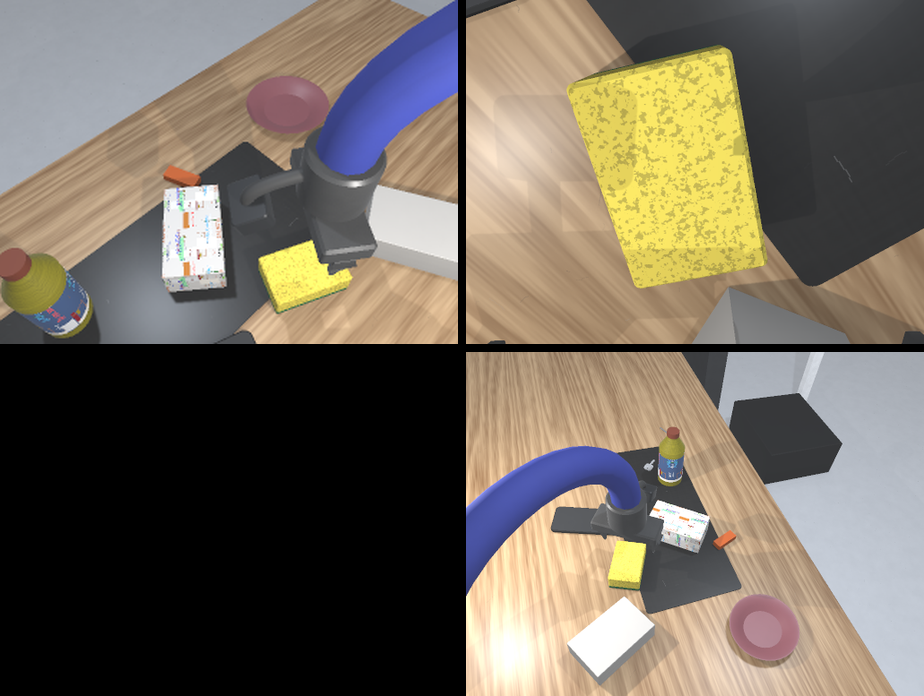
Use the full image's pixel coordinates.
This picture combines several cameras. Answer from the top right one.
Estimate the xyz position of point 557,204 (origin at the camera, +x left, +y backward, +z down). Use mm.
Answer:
(75, -193, 18)

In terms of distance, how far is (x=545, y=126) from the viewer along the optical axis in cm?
17.7

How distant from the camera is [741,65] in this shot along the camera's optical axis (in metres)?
0.16

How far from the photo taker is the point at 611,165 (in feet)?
0.47

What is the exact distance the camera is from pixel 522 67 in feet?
0.55

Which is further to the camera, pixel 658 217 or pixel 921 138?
pixel 921 138

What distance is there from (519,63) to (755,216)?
13.0 centimetres

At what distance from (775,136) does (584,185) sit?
0.338ft

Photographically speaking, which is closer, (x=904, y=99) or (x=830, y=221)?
(x=904, y=99)

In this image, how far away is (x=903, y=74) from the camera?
0.17 metres

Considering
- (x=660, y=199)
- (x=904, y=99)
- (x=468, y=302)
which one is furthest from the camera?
(x=468, y=302)

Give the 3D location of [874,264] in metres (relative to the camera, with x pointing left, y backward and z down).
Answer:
(-0.106, -0.208, 0.055)

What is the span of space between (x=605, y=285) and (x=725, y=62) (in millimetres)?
153

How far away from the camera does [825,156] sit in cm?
18.0

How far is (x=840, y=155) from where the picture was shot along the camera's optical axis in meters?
0.18

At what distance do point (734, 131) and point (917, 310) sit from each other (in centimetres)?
18.1

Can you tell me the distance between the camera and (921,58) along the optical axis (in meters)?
0.16
